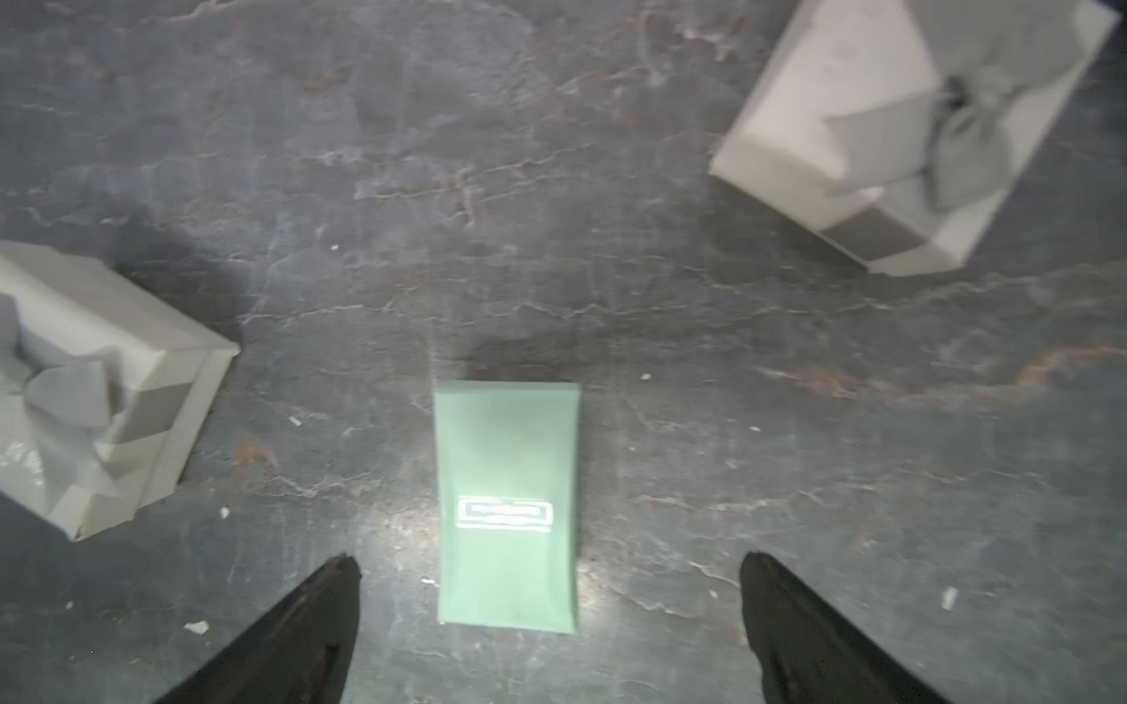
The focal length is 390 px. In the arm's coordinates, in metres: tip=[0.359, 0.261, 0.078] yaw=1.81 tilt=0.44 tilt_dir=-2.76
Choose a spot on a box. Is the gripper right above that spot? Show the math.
Box: pixel (508, 504)
Where the gripper would land: (562, 507)
Gap right in the image ≈ -0.018 m
Gap up in the image ≈ 0.000 m
Image right, in the arm's axes = (cos(yaw), sin(yaw)) = (cos(1.81), sin(1.81)) = (-0.237, 0.972)
Image up, in the arm's axes = (-sin(yaw), cos(yaw)) = (-0.972, -0.237)
Move = gap right × image right + gap up × image up = -0.018 × (-0.237, 0.972) + 0.000 × (-0.972, -0.237) = (0.004, -0.017) m
Goal = tip + move = (0.359, 0.261) + (0.004, -0.017) = (0.363, 0.244) m
Length of the move = √(0.004² + (-0.017)²) = 0.017 m
Lined up (within 0.02 m)? 0.017 < 0.02, so yes
